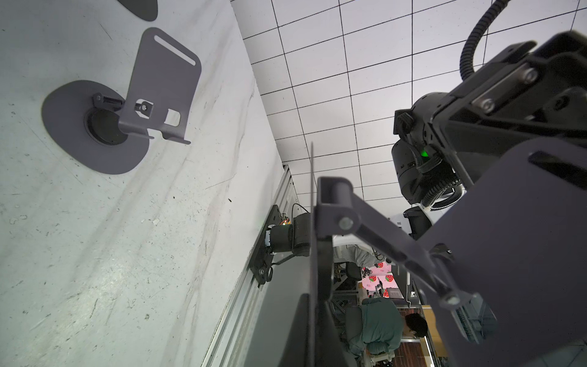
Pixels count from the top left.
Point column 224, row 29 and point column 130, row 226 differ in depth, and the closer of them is point column 130, row 226.
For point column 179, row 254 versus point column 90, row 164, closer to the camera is point column 90, row 164.
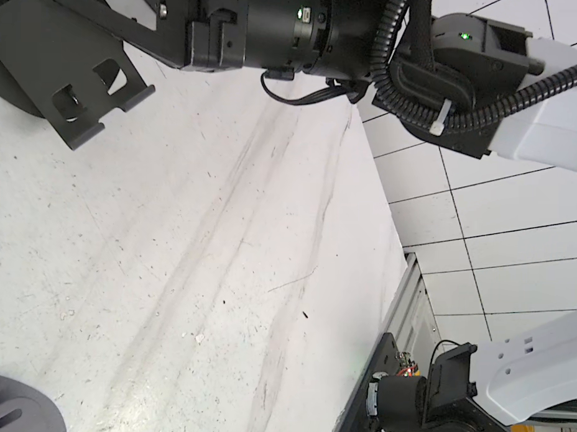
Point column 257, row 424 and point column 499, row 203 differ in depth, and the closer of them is point column 257, row 424.
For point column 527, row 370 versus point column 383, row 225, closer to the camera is point column 527, row 370.
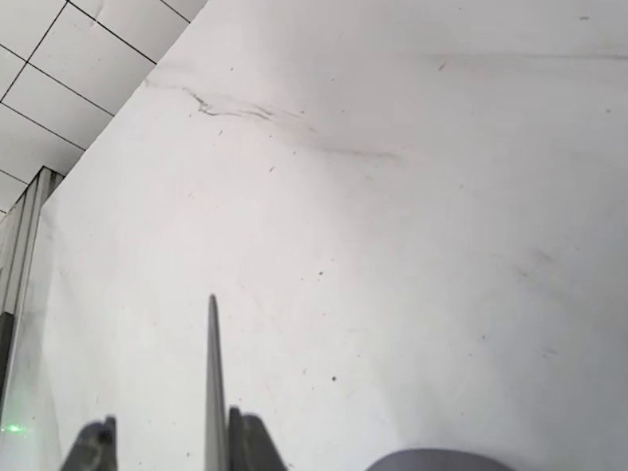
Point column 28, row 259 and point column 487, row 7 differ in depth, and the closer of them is point column 487, row 7.
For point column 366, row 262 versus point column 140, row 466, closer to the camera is point column 366, row 262.
